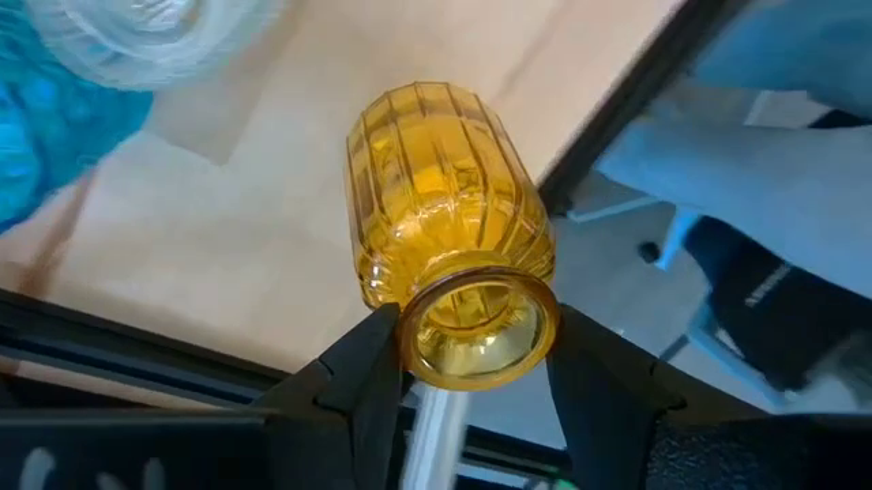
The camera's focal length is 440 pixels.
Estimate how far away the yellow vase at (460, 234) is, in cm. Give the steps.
True size ≈ 5.0 cm
Endpoints: (354, 249), (547, 222)
Size in pixels = √((547 − 354)² + (249 − 222)²) = 195 px
Depth = focal length × true size / size in pixels = 440 × 5.0 / 195 = 11.3 cm
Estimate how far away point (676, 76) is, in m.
0.224
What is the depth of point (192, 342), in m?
0.245
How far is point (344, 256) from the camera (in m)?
0.239
